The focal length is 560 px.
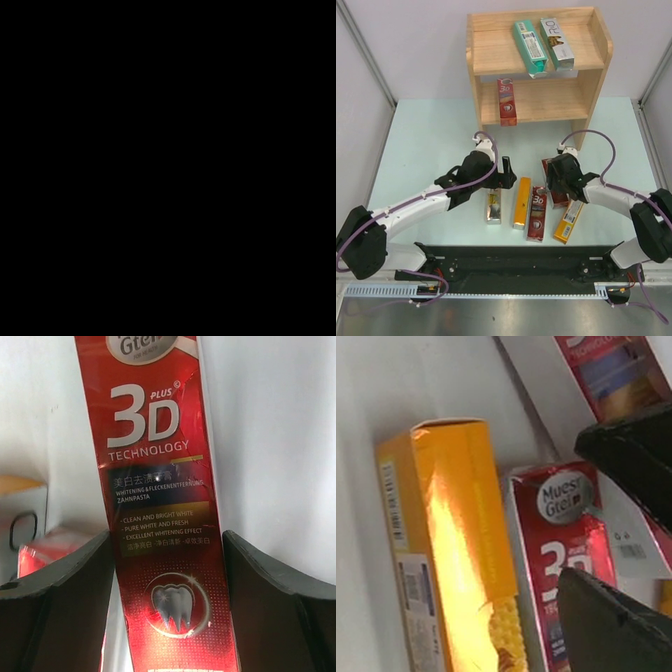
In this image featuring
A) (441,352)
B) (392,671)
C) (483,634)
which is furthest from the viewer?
(441,352)

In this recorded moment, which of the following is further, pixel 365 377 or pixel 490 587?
pixel 365 377

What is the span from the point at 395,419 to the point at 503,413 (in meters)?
0.067

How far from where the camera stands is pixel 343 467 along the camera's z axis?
27.1cm

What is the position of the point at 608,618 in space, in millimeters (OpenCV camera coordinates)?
(21, 23, 118)

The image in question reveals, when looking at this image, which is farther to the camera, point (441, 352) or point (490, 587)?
point (441, 352)

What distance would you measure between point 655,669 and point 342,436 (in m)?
0.213

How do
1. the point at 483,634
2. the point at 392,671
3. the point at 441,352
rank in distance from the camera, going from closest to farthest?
the point at 483,634
the point at 392,671
the point at 441,352

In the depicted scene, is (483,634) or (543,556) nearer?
(483,634)

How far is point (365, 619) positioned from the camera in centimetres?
27.1

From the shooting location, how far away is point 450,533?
0.249 metres

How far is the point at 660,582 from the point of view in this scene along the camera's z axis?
37.7 cm

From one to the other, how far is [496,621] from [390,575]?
61 mm

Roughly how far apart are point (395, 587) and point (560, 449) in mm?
122

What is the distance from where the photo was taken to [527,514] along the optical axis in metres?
0.283

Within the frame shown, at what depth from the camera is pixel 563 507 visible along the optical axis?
0.967 ft

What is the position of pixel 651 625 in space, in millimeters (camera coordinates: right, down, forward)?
(27, 23, 108)

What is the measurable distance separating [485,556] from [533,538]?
1.40 inches

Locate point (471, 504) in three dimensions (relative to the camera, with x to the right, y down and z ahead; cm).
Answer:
(-1.5, 0.0, 25.5)

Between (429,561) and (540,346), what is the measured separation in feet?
0.432

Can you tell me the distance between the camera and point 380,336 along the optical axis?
0.287 meters

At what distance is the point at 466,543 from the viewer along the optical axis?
252 millimetres

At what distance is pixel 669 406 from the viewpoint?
0.255m
